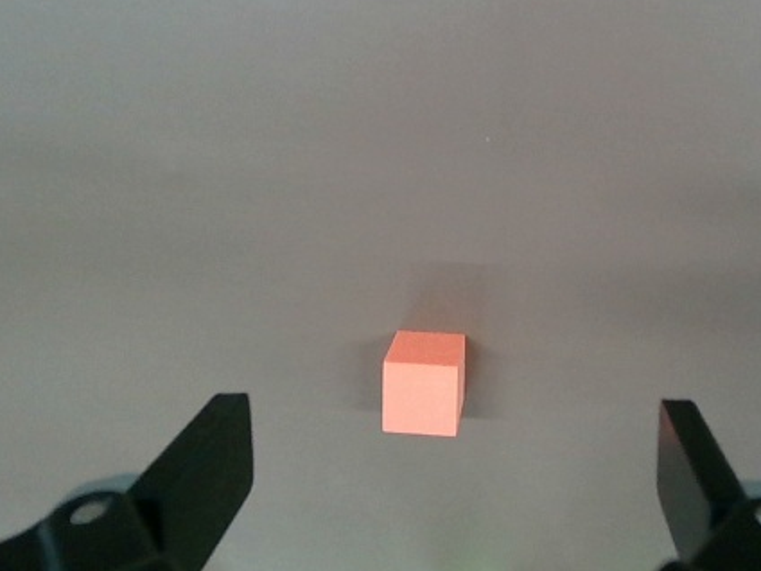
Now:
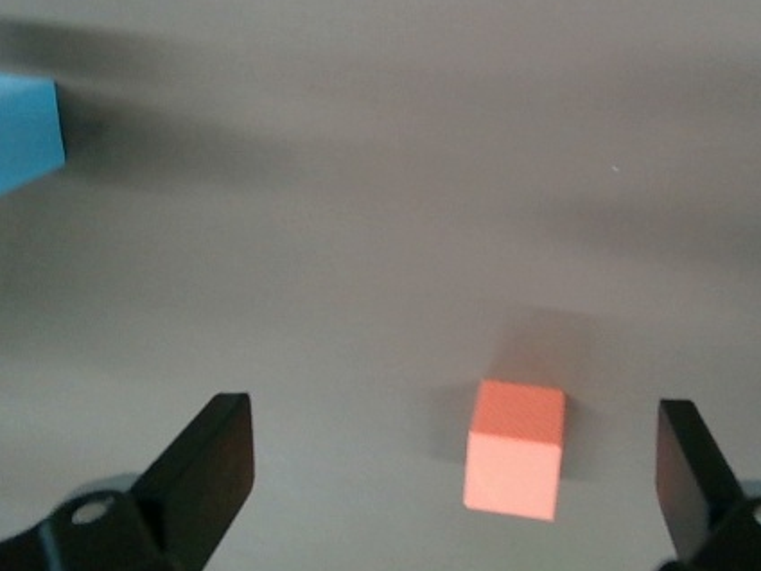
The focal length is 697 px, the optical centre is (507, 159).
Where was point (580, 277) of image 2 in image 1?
[469, 233]
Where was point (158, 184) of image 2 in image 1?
[123, 178]
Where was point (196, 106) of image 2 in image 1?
[155, 110]
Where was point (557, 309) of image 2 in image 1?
[453, 262]
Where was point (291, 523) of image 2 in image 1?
hidden
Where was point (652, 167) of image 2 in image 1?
[516, 137]
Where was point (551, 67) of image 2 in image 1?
[432, 62]
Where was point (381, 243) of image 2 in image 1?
[307, 215]
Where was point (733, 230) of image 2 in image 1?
[584, 184]
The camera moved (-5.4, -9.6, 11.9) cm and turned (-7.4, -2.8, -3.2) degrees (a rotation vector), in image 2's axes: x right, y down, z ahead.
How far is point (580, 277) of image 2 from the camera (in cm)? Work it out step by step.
Same point in image 1: (469, 233)
Lens distortion: small
With the camera's turn undone = (469, 233) rotated by (7.4, 2.8, 3.2) degrees = (502, 141)
Disparity in y = 141 - 277 = -136 px
Pixels from centre = 141 - 159 = -18 px
Depth = (focal length * move down - pixels from centre * move ahead) / disparity = (697 * (-9.6) - (-18) * 11.9) / (-136) = (-6691.2 - (-214.2)) / (-136) = -6477 / (-136) = 47.6 cm
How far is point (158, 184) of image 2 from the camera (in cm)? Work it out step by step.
Same point in image 1: (123, 178)
Lens distortion: small
With the camera's turn undone = (123, 178) rotated by (7.4, 2.8, 3.2) degrees = (166, 68)
Disparity in y = 68 - 184 = -116 px
Pixels from centre = 68 - 159 = -91 px
Depth = (focal length * move down - pixels from centre * move ahead) / disparity = (697 * (-9.6) - (-91) * 11.9) / (-116) = (-6691.2 - (-1082.9)) / (-116) = -5608.3 / (-116) = 48.3 cm
